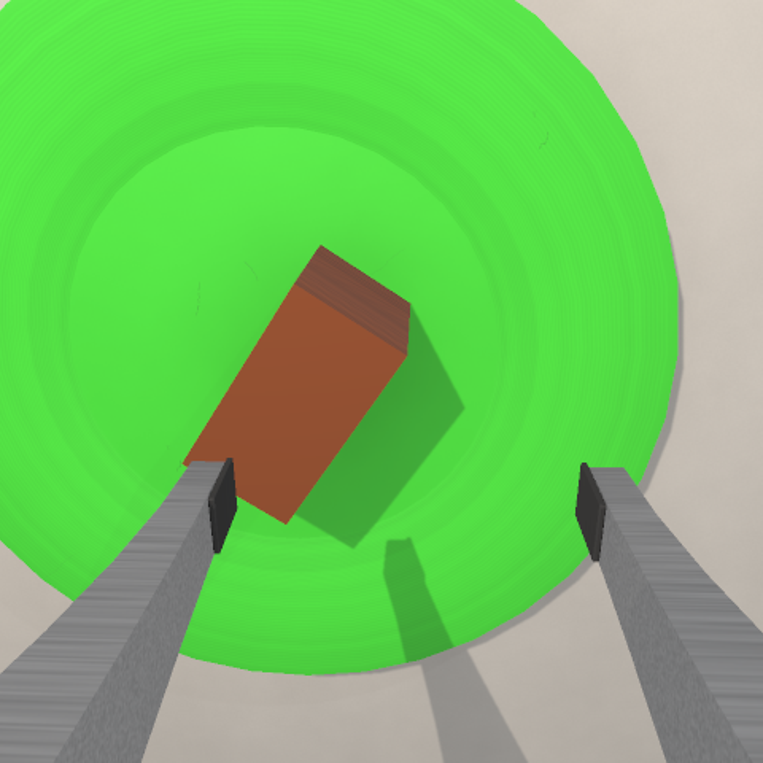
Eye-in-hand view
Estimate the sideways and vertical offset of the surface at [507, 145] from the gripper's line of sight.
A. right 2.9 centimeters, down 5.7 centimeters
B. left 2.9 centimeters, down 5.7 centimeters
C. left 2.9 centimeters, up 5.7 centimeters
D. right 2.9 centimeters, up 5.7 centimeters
D.
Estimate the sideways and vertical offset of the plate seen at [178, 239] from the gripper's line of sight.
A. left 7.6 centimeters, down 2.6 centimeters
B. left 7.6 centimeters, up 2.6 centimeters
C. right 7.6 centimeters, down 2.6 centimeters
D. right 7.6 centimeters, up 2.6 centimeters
B.
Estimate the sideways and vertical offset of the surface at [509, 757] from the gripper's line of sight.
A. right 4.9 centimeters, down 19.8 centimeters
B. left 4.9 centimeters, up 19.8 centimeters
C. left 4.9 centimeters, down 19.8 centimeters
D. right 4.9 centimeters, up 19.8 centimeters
A.
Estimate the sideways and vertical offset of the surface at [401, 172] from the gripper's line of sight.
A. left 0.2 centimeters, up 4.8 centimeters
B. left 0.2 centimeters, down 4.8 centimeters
A.
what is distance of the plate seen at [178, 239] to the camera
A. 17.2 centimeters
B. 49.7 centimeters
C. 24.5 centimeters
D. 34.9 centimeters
C.
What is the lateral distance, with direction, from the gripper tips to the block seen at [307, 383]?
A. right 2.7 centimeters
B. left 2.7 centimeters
B.
